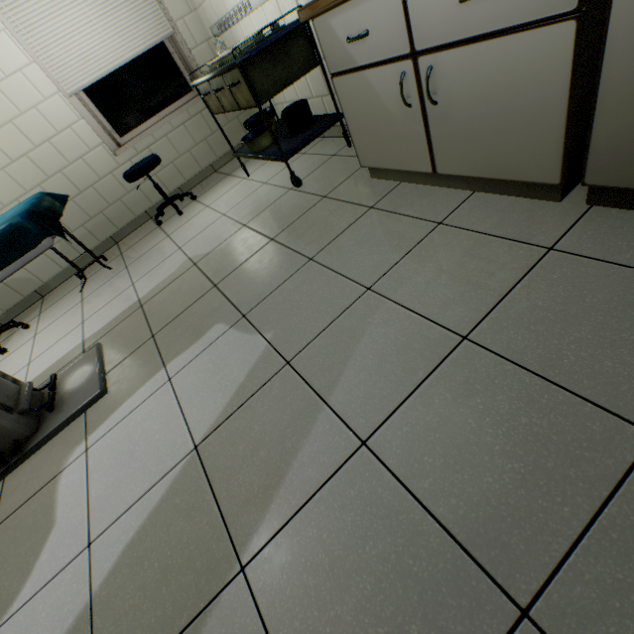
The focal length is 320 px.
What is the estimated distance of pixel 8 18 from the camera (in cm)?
270

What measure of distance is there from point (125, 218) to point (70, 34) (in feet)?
5.51

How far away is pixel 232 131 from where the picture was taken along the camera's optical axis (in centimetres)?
404

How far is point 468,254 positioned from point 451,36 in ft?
2.63

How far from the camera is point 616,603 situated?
61 centimetres

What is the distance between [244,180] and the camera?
11.0ft

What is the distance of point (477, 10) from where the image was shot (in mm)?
1055

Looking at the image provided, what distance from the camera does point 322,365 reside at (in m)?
1.29

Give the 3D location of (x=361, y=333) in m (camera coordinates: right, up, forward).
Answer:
(0.18, -0.07, 1.31)

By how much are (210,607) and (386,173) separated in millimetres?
2200

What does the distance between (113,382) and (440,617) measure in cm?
189

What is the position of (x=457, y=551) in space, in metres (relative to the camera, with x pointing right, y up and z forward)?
(0.33, -0.56, 0.76)

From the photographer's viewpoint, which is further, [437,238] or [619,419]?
[437,238]

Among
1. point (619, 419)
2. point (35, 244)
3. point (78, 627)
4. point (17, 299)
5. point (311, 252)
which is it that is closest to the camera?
point (619, 419)

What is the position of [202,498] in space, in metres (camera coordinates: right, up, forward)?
(-0.40, -0.64, 1.13)

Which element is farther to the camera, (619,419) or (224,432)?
(224,432)

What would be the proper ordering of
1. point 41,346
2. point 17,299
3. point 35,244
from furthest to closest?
point 17,299
point 41,346
point 35,244

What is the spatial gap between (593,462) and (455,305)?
62cm

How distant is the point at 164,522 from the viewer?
1128 mm

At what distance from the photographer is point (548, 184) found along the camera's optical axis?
4.17ft

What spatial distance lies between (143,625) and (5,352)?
10.3ft

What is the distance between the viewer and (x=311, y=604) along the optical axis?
805 mm

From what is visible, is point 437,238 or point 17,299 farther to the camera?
point 17,299
